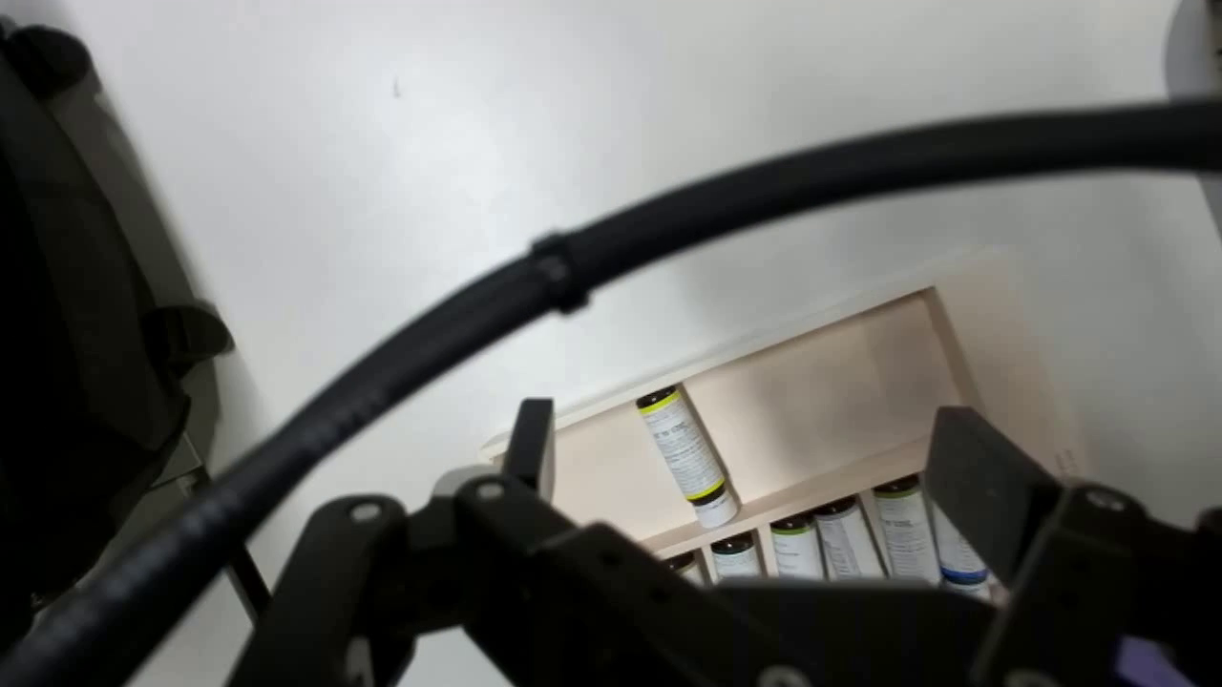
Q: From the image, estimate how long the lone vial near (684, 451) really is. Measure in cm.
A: Probably 8.1 cm.
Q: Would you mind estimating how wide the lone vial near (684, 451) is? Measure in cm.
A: Somewhere near 2.6 cm.
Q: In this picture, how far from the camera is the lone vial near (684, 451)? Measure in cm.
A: It's 36.9 cm away.
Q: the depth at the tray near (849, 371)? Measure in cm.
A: 37.7 cm from the camera.
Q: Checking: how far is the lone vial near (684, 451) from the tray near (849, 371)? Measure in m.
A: Estimated: 0.099 m.
